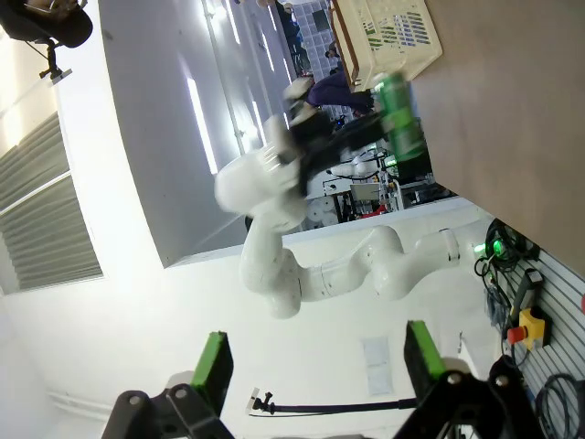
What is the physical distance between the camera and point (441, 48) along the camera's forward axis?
62.7 centimetres

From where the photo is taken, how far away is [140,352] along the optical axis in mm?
2449

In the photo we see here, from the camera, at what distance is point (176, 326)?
2.29m

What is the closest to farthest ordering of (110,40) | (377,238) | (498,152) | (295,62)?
(498,152)
(377,238)
(110,40)
(295,62)

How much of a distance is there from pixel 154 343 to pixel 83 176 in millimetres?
1382

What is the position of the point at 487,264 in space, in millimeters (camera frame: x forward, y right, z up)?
(792, 557, -98)

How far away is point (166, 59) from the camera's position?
2659mm

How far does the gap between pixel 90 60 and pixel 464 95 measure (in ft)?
7.77

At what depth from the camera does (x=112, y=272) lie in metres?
2.27

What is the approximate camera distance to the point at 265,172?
498 millimetres

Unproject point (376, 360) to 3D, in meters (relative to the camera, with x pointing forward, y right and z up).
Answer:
(2.172, 0.648, -0.931)

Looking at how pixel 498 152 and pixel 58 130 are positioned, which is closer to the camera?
pixel 498 152

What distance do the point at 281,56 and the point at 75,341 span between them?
6088 mm

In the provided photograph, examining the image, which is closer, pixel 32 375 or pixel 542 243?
pixel 542 243

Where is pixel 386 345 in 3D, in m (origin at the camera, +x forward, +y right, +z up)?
(2.120, 0.698, -0.797)

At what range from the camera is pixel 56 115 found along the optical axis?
7.011 ft

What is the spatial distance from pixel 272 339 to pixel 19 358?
10.690 feet

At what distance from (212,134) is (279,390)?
8.240 feet

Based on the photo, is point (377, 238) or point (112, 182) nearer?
point (377, 238)

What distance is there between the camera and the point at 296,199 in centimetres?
54.8

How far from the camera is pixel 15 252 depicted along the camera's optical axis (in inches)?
103.41

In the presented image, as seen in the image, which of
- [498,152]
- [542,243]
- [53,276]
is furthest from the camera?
[53,276]

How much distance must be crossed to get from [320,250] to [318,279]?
1137 millimetres
